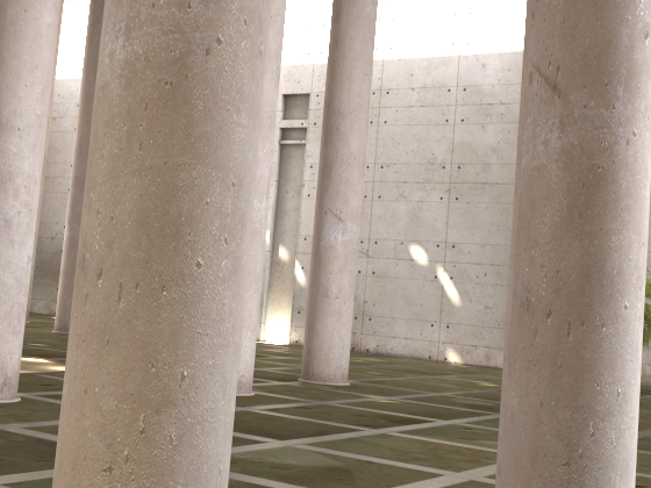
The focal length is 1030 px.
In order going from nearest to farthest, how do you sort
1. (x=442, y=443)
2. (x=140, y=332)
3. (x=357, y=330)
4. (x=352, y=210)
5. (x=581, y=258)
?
1. (x=140, y=332)
2. (x=581, y=258)
3. (x=442, y=443)
4. (x=352, y=210)
5. (x=357, y=330)

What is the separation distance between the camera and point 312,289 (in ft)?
57.5

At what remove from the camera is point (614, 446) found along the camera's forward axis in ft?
19.4

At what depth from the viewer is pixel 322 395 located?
49.9 ft

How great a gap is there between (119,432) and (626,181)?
10.7 ft

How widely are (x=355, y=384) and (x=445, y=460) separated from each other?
316 inches

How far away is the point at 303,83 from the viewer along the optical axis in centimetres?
3032

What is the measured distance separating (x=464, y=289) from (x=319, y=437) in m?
16.9

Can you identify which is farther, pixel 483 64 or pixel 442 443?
pixel 483 64

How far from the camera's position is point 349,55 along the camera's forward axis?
57.6ft

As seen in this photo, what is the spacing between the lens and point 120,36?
4.60 m

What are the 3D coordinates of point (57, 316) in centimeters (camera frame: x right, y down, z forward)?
(-663, 180, 2545)

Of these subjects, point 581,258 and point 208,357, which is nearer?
point 208,357

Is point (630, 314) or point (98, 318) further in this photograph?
point (630, 314)

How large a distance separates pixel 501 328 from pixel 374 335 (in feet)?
12.0

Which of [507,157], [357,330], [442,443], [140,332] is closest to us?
[140,332]

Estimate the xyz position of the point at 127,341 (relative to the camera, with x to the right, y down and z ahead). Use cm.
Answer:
(-86, 42, 445)

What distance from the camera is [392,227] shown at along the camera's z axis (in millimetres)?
28359

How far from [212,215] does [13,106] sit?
24.1 feet

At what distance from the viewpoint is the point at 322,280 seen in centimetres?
1738

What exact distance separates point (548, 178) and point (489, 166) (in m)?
21.2

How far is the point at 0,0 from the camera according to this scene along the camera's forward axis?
11223 millimetres

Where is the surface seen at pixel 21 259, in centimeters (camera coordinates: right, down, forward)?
(-334, 17, 1126)
